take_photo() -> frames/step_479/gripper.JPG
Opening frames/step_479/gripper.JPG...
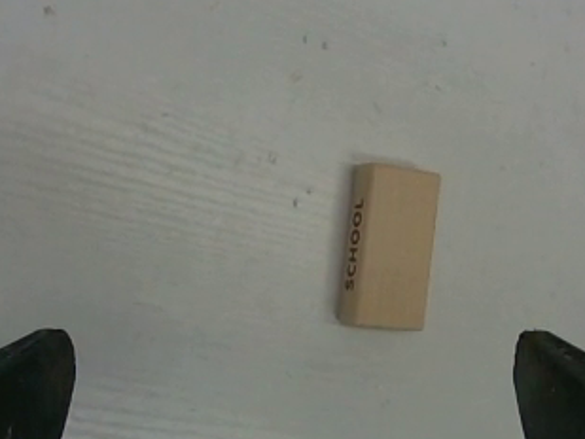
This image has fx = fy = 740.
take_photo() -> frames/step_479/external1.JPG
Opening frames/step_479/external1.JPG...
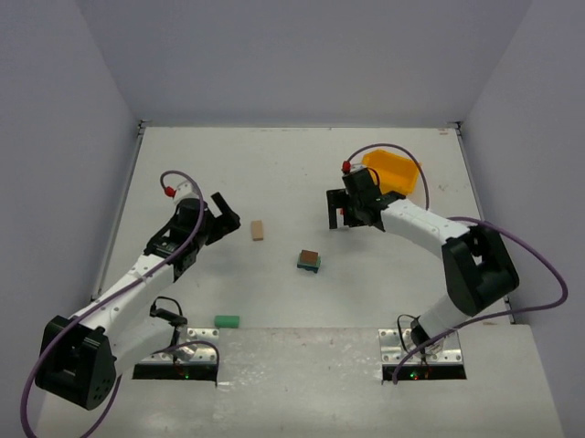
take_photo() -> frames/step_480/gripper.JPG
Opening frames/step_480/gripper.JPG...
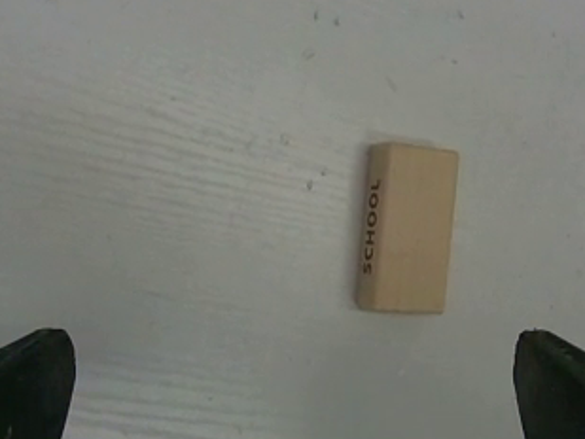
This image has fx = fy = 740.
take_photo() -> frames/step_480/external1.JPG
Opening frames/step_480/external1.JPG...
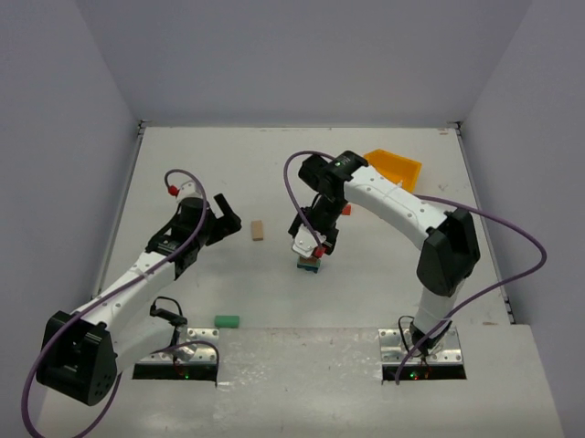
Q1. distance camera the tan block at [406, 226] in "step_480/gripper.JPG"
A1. 0.260 metres.

